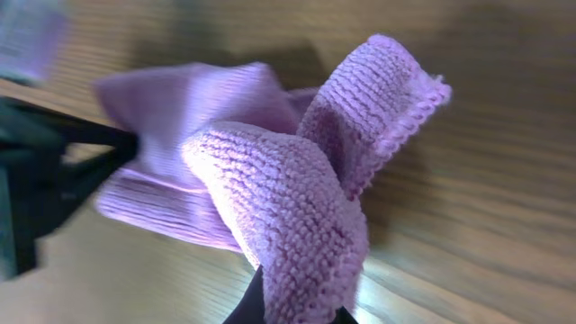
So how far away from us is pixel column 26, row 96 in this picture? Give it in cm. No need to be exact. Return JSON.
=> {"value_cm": 29}
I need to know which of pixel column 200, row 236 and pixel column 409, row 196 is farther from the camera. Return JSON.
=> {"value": "pixel column 200, row 236"}
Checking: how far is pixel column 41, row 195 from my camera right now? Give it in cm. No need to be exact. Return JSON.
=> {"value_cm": 13}
